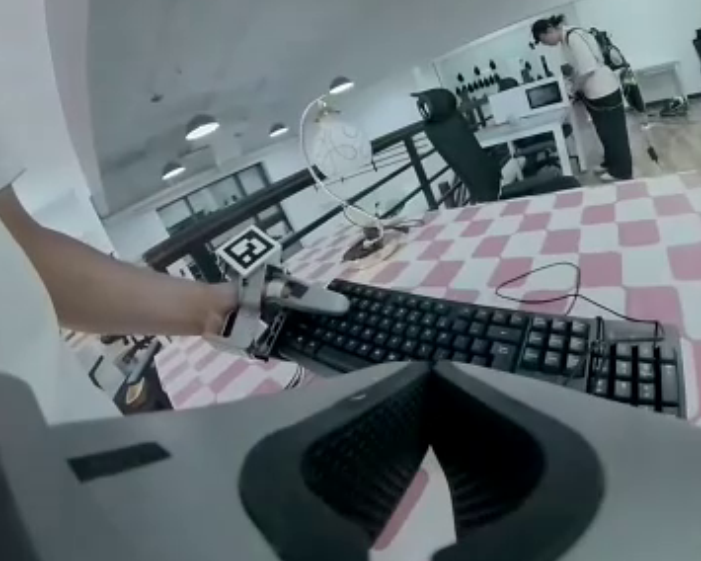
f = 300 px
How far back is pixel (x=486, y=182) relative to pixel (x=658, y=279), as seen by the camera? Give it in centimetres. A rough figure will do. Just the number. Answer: 110
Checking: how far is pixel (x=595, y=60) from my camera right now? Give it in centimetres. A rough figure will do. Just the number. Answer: 143
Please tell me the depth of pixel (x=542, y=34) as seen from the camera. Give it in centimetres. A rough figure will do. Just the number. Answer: 162
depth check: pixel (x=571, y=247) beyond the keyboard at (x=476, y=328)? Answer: Yes
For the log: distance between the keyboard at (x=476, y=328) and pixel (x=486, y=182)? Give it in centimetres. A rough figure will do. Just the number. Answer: 131
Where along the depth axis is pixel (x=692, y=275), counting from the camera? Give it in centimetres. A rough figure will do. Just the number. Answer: 22
